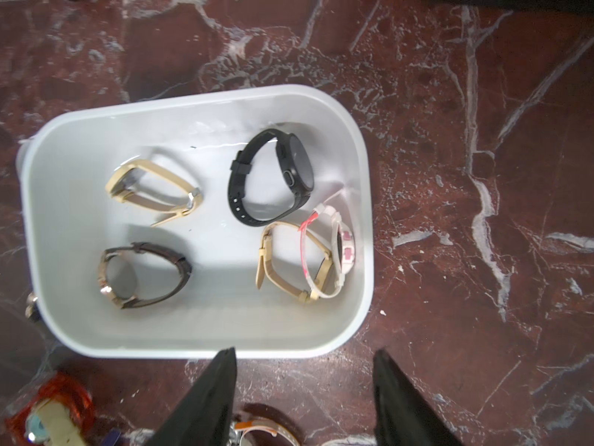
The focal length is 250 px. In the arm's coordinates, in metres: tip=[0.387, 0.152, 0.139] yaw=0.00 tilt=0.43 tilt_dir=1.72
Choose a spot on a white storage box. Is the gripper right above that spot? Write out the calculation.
White storage box: at (197, 347)
Where the gripper would land: (310, 288)
Gap right in the image ≈ -0.077 m
Gap up in the image ≈ -0.035 m
Image right, in the arm's axes = (cos(yaw), sin(yaw)) = (cos(0.00), sin(0.00)) = (1.000, 0.000)
Image up, in the arm's axes = (-sin(yaw), cos(yaw)) = (0.000, 1.000)
Move = gap right * image right + gap up * image up = -0.077 * (1.000, 0.000) + (-0.035) * (0.000, 1.000) = (-0.077, -0.035) m
New position = tip + move = (0.387, 0.152) + (-0.077, -0.035) = (0.310, 0.117) m
Distance to move = sqrt((-0.077)^2 + (-0.035)^2) = 0.085 m
Lined up (within 0.02 m)? 0.085 >= 0.02, so no
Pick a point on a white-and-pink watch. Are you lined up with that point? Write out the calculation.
White-and-pink watch: at (344, 247)
Where the gripper would land: (310, 288)
Gap right in the image ≈ 0.025 m
Gap up in the image ≈ 0.029 m
Image right, in the arm's axes = (cos(yaw), sin(yaw)) = (cos(0.00), sin(0.00)) = (1.000, 0.000)
Image up, in the arm's axes = (-sin(yaw), cos(yaw)) = (0.000, 1.000)
Move = gap right * image right + gap up * image up = 0.025 * (1.000, 0.000) + 0.029 * (0.000, 1.000) = (0.025, 0.029) m
New position = tip + move = (0.387, 0.152) + (0.025, 0.029) = (0.412, 0.181) m
Distance to move = sqrt(0.025^2 + 0.029^2) = 0.038 m
Lined up (within 0.02 m)? 0.038 >= 0.02, so no
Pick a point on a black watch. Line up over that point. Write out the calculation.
Black watch: at (270, 177)
Where the gripper would land: (310, 288)
Gap right in the image ≈ -0.037 m
Gap up in the image ≈ 0.080 m
Image right, in the arm's axes = (cos(yaw), sin(yaw)) = (cos(0.00), sin(0.00)) = (1.000, 0.000)
Image up, in the arm's axes = (-sin(yaw), cos(yaw)) = (0.000, 1.000)
Move = gap right * image right + gap up * image up = -0.037 * (1.000, 0.000) + 0.080 * (0.000, 1.000) = (-0.037, 0.080) m
New position = tip + move = (0.387, 0.152) + (-0.037, 0.080) = (0.350, 0.232) m
Distance to move = sqrt((-0.037)^2 + 0.080^2) = 0.088 m
Lined up before the move (within 0.02 m)? 0.088 >= 0.02, so no
